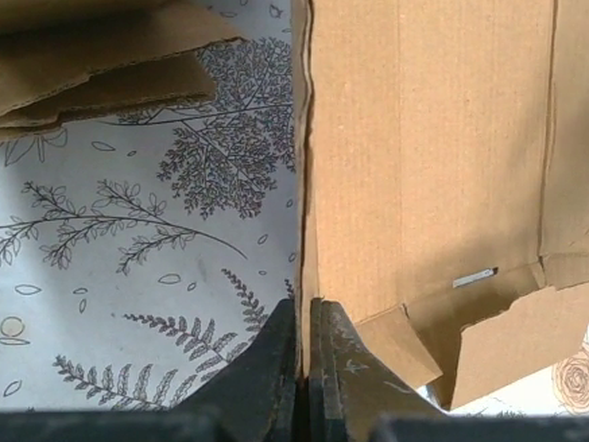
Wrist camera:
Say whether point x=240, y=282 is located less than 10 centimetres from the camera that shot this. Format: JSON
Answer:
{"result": false}
